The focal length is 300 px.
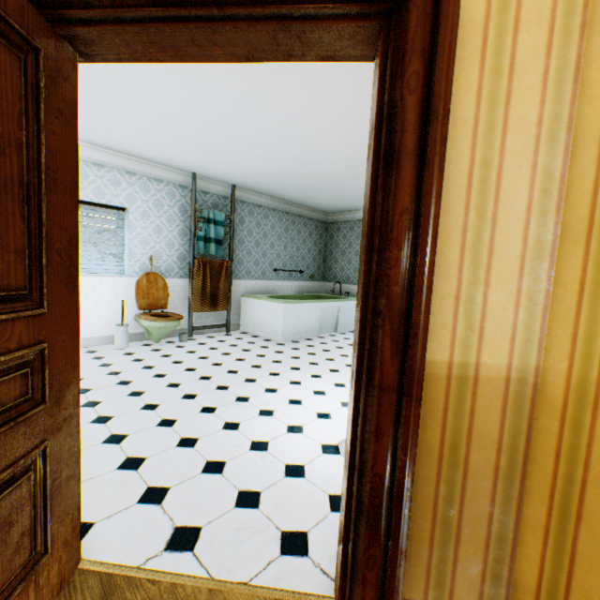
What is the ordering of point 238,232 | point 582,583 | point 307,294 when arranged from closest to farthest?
point 582,583 < point 238,232 < point 307,294

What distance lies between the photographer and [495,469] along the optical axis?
3.68 ft

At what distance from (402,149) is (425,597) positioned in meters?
1.68

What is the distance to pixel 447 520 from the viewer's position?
1155mm

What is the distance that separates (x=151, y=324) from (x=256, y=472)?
11.6 feet

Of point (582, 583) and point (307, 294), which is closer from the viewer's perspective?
point (582, 583)

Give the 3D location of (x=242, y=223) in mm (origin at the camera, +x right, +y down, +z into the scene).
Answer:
(-1318, -1746, 6855)

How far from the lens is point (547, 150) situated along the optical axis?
3.33ft

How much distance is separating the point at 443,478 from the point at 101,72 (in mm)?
4112

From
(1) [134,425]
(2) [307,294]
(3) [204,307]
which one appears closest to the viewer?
(1) [134,425]

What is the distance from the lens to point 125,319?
209 inches

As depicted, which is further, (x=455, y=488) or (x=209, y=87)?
(x=209, y=87)

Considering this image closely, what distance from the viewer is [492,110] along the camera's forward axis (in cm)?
102

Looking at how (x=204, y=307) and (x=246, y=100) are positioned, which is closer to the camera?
(x=246, y=100)

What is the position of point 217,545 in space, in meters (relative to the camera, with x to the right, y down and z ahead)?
(-0.42, 1.27, 1.55)

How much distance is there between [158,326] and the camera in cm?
486

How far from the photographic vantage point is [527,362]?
1.08 meters

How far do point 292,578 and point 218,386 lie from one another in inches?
95.4

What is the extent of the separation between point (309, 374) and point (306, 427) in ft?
4.85

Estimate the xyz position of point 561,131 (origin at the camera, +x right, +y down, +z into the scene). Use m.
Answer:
(0.88, -0.56, 1.01)

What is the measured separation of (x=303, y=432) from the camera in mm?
2689

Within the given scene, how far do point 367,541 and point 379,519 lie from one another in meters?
0.09

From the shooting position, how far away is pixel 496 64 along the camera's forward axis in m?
1.01
